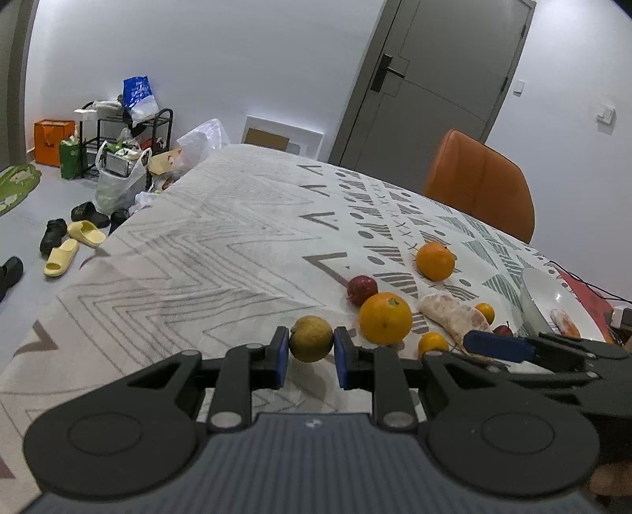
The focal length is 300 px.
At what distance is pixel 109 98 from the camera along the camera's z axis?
1345mm

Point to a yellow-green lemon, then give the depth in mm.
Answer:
(311, 338), 138 mm

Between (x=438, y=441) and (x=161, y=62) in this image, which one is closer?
(x=438, y=441)

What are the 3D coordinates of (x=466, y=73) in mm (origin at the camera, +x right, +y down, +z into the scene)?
(903, -1124, 1289)

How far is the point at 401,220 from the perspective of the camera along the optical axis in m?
0.386

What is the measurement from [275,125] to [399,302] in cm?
157.1

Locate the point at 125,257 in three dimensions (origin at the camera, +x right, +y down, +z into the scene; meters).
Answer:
(-0.142, -0.005, 0.189)

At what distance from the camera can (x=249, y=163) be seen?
0.401m

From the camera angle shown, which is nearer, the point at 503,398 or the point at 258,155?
the point at 503,398

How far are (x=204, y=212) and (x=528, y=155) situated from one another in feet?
5.189

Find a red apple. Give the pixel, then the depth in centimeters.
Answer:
(362, 290), 22.6 centimeters

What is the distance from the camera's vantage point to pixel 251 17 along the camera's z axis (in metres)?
1.156

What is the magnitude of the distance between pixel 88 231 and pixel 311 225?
1.379 m

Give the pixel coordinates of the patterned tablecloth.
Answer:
[205, 253]

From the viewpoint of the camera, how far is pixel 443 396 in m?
0.068

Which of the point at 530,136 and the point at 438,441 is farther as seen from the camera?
the point at 530,136

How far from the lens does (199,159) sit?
143.1 cm

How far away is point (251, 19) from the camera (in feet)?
3.819

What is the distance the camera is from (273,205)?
32.0 cm

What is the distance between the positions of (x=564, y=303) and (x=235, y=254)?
0.475 meters
